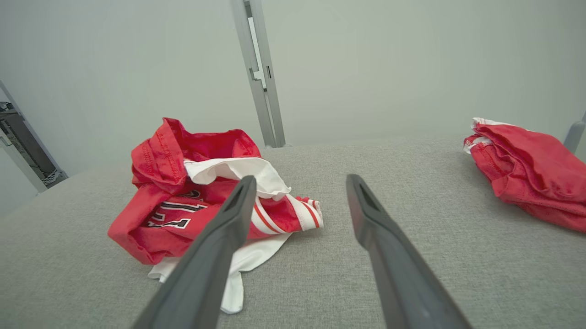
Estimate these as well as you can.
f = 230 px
Pick the nearer of point (94, 117) and point (382, 102).
[1] point (382, 102)
[2] point (94, 117)
1
Determine whether point (436, 253) is located at a distance greater than 40 cm from the camera.
[1] No
[2] Yes
1
From this vantage point, how far off is point (268, 42)?
[1] 64.8 cm
[2] 271.3 cm
[3] 168.4 cm
[4] 104.5 cm
1
Give me the direct distance from point (107, 99) to point (382, 102).
[1] 188.4 cm
[2] 379.4 cm
[3] 763.8 cm
[4] 93.6 cm
4
Which one's further back, point (321, 111) or point (195, 154)?
[1] point (195, 154)
[2] point (321, 111)
2
Measure point (321, 111) to point (94, 117), straight line.
[1] 83.8 cm
[2] 169.0 cm
[3] 41.5 cm
[4] 20.6 cm
1
What distance separates point (268, 42) from point (436, 253)?
[1] 64.7 cm
[2] 37.6 cm
1
how far away is point (107, 99) from the camera in this shot
[1] 55.5 cm
[2] 110.7 cm
[3] 78.4 cm
[4] 156.3 cm
3
